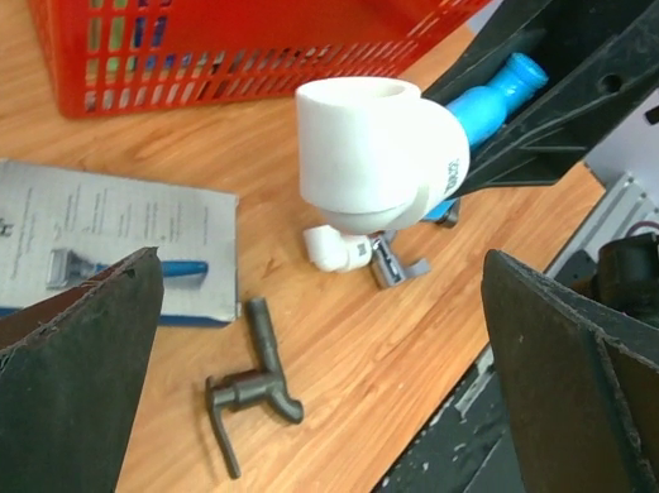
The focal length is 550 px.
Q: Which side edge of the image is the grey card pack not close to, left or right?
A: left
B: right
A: B: right
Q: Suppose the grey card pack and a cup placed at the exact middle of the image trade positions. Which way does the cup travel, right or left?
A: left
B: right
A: A: left
